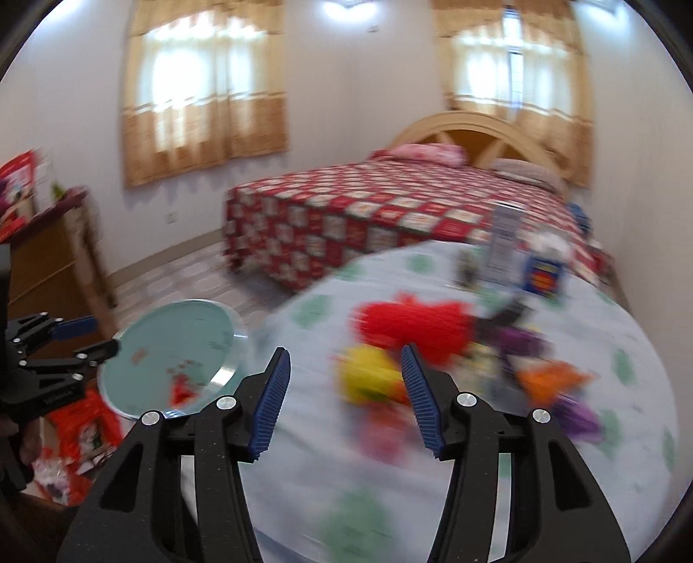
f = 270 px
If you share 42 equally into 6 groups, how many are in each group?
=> Seven
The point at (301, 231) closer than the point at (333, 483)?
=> nope
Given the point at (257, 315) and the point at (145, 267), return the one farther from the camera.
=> the point at (145, 267)
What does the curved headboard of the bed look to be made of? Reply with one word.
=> Wood
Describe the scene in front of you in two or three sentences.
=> A bedroom with pale walls and two curtained windows has a large bed with a red-and-white patterned cover in the background. In front of it is a table with a light, green-spotted cover, holding a blurry pile of colourful items in red, yellow, orange and purple. A round pale-green container stands to the left, and black gripper fingers with blue pads reach in from the bottom.
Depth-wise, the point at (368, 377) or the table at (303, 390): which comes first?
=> the point at (368, 377)
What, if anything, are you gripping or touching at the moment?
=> Nothing
